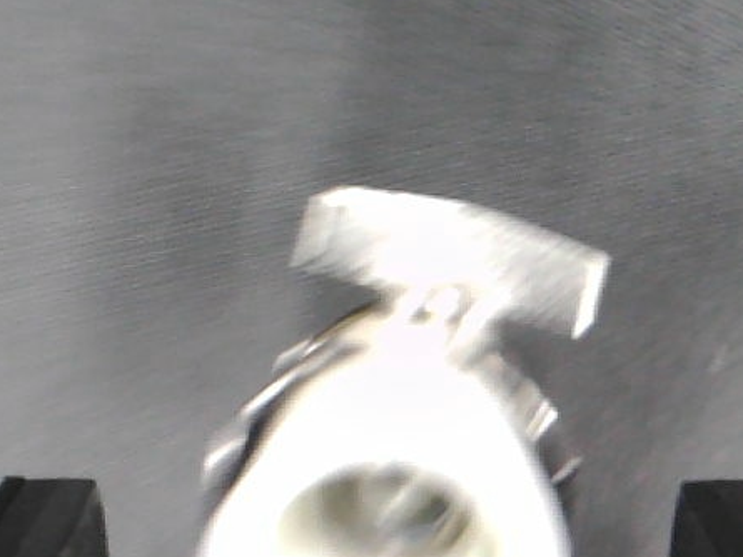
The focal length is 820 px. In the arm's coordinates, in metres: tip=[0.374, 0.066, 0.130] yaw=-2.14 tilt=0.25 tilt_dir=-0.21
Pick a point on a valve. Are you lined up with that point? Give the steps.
Valve: pixel (391, 526)
Spot straight below the gripper: (396, 487)
Gap right in the image ≈ -0.003 m
Gap up in the image ≈ -0.025 m
Image right, in the arm's axes = (cos(yaw), sin(yaw)) = (cos(-2.14), sin(-2.14)) = (-0.539, -0.842)
Image up, in the arm's axes = (-sin(yaw), cos(yaw)) = (0.842, -0.539)
Move = gap right × image right + gap up × image up = -0.003 × (-0.539, -0.842) + (-0.025) × (0.842, -0.539) = (-0.019, 0.016) m
Goal = tip + move = (0.374, 0.066) + (-0.019, 0.016) = (0.355, 0.082) m
Distance to move = √((-0.019)² + 0.016²) = 0.025 m
Lined up (within 0.02 m)? 0.025 ≥ 0.02, so no
